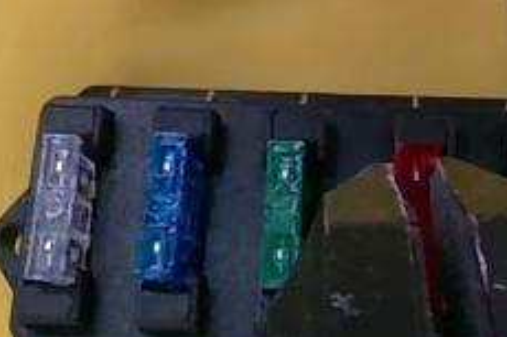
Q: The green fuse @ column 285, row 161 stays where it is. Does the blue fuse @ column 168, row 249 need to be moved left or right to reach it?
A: right
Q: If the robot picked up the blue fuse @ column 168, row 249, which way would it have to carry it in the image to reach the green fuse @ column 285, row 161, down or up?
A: up
